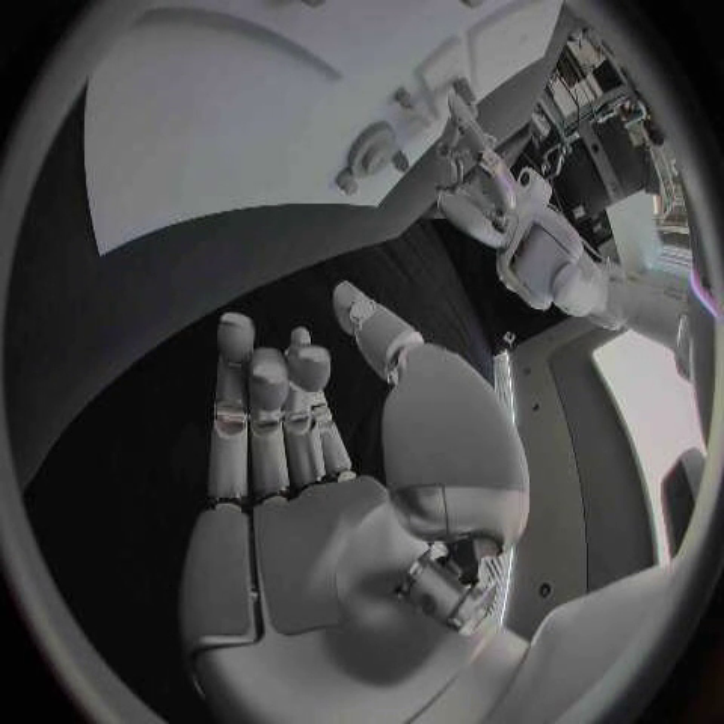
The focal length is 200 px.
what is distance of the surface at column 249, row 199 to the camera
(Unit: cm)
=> approximately 14.0 centimetres
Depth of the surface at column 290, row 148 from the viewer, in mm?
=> approximately 123 millimetres
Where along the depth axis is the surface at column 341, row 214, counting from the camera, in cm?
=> approximately 29.9 centimetres
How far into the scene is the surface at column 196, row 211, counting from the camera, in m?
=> approximately 0.106 metres
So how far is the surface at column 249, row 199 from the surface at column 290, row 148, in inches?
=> approximately 1.9 inches
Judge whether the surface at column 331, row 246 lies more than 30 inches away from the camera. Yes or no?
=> no
